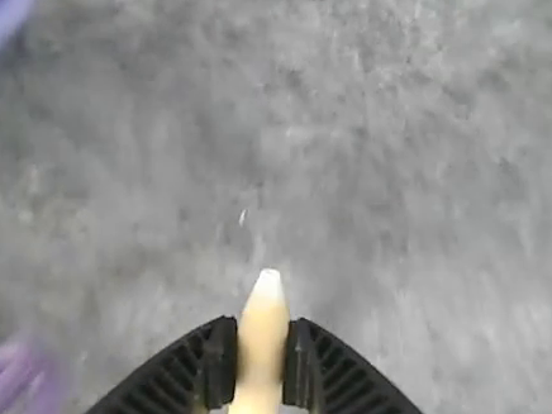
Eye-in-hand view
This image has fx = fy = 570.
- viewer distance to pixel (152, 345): 17.3 cm.
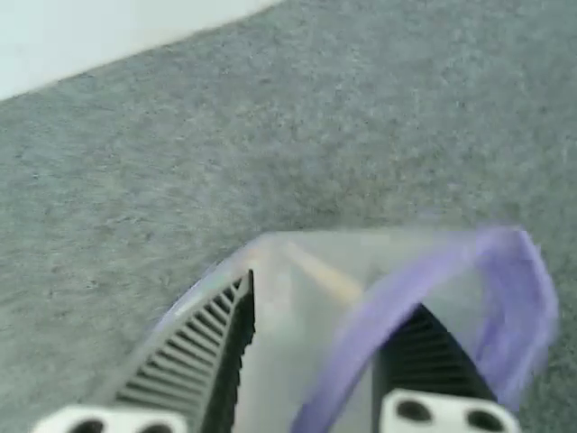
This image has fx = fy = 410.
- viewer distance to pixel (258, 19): 44.4 cm.
